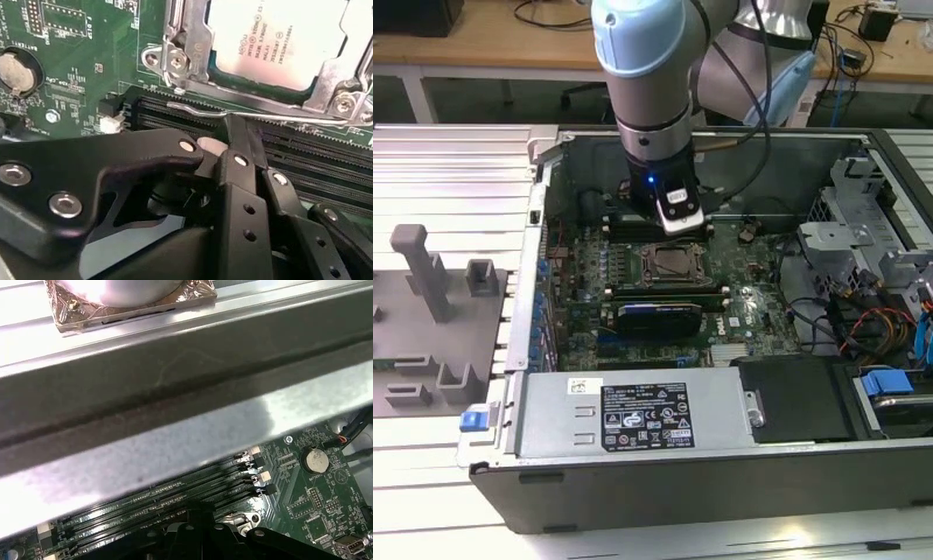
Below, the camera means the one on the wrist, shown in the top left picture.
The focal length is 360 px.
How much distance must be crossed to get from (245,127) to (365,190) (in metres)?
0.07

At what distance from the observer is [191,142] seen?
118 millimetres

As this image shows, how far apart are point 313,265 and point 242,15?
90mm

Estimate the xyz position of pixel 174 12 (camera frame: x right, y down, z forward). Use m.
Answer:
(-0.004, -0.048, 0.139)

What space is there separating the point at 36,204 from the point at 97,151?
0.95 inches

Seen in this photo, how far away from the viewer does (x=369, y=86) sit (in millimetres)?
135

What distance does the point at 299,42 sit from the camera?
0.428 ft

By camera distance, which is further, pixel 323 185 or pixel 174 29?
pixel 323 185

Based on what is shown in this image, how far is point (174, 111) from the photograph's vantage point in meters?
0.17

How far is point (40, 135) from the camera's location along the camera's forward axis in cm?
21.1

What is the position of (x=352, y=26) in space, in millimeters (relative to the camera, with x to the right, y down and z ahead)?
(58, -40, 123)

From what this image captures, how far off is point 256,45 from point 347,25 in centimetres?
3.2

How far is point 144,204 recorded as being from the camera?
0.351ft

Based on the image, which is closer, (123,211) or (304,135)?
(123,211)

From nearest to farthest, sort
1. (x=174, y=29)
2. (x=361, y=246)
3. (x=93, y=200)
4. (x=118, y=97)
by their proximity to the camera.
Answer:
(x=93, y=200), (x=361, y=246), (x=174, y=29), (x=118, y=97)

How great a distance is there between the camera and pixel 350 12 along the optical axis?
120mm

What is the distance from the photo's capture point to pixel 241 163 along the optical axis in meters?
0.12

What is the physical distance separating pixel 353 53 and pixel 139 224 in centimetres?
9.6

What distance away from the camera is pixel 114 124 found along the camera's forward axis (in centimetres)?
16.6

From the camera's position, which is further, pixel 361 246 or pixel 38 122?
pixel 38 122

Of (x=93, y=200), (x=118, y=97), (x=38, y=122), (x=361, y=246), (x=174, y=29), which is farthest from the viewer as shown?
(x=38, y=122)

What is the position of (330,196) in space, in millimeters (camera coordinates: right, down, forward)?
(71, 28, 173)
